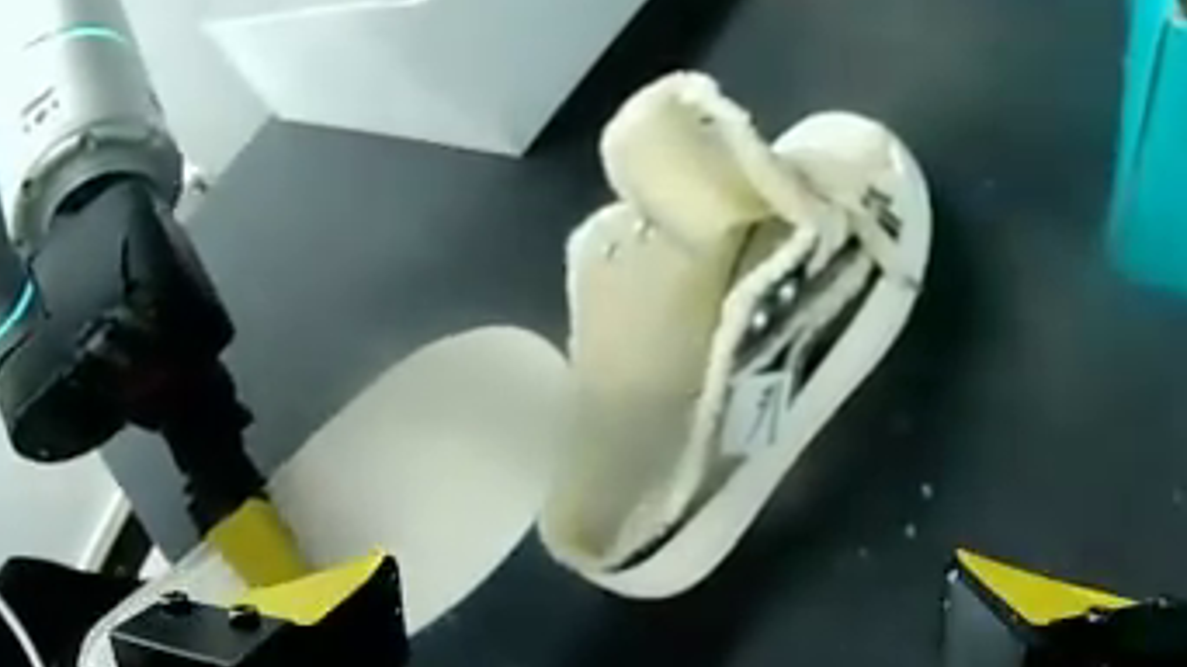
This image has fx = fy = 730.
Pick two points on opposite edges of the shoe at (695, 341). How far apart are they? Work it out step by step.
Real size ≈ 13.0 cm
Opposite edges: (570, 302), (851, 390)
Size in pixels = √((851 − 570)² + (390 − 302)²) = 294 px
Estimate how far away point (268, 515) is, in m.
0.22
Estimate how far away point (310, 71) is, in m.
0.54
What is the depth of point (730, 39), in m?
0.51
